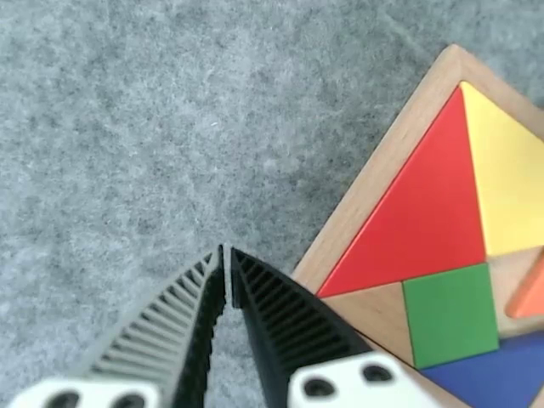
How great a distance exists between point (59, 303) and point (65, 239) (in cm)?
2.5

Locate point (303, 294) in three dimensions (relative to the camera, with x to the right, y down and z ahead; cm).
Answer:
(0.9, 2.4, 10.5)

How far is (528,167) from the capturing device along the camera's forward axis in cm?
14.9

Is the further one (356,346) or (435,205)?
(435,205)

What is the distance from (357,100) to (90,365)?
0.12 metres

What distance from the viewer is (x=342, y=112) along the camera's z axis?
0.484 feet

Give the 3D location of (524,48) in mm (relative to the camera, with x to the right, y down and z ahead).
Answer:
(98, -61, 147)

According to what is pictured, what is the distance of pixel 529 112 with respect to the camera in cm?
14.8

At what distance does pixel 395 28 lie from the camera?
146 millimetres

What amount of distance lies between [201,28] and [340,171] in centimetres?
7.5

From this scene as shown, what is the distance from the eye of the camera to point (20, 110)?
0.464ft

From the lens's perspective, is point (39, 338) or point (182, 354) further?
point (39, 338)

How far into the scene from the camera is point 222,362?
150 mm

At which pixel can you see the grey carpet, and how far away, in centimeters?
(127, 127), 14.4 centimeters

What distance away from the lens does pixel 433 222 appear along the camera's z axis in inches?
5.84

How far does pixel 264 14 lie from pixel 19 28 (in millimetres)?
90

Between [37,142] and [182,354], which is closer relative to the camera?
[182,354]

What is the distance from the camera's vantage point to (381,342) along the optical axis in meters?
0.15
